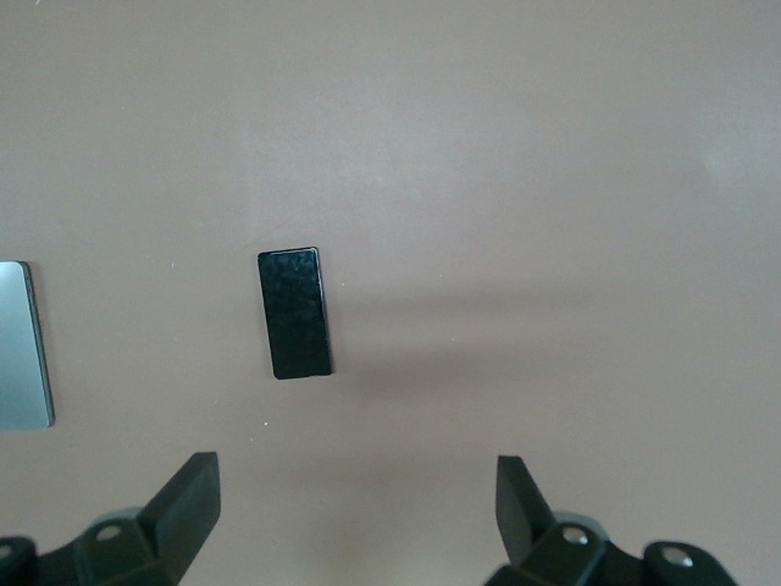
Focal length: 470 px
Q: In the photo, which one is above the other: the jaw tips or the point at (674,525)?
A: In the photo, the jaw tips are above the point at (674,525).
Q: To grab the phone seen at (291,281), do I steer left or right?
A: That's left.
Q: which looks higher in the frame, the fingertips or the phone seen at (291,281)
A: In the frame, the phone seen at (291,281) appears higher than the fingertips.
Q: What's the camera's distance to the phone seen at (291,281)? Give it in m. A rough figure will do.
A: Approximately 0.56 m.
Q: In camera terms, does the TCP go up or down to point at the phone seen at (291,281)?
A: Nudge it up.
